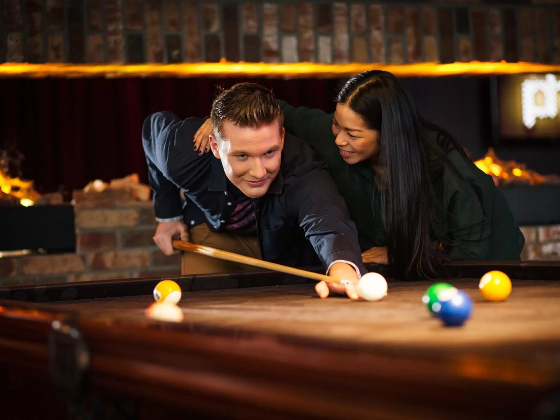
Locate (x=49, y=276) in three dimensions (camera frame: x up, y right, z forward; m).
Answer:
(-0.34, -1.18, 3.72)

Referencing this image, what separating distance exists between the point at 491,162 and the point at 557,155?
1.77m

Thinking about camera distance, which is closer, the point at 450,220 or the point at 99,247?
the point at 450,220

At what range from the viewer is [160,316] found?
4.62ft

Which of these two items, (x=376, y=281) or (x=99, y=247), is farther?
(x=99, y=247)

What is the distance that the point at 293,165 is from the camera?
7.67 feet

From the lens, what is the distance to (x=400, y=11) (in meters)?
4.18

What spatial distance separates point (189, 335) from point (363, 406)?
303 millimetres

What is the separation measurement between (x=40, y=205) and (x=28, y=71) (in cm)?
72

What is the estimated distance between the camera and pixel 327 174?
2.32 metres

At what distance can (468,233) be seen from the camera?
2432mm

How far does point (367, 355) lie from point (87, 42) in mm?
3239

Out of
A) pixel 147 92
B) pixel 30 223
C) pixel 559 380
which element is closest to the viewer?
pixel 559 380

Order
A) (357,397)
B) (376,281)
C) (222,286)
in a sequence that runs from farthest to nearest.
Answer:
1. (222,286)
2. (376,281)
3. (357,397)

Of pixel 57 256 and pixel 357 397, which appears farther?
pixel 57 256

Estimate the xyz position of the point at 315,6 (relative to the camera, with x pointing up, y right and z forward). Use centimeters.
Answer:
(113, 19, 403)

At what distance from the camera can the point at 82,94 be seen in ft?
17.2

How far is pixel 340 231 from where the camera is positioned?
6.66 feet

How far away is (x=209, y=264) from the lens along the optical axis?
2.87 m

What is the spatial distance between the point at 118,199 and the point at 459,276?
7.14 feet

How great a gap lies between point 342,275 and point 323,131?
945 millimetres

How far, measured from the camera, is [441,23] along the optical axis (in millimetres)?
4256

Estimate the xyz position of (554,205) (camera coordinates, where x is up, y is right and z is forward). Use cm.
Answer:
(3, 168, 445)
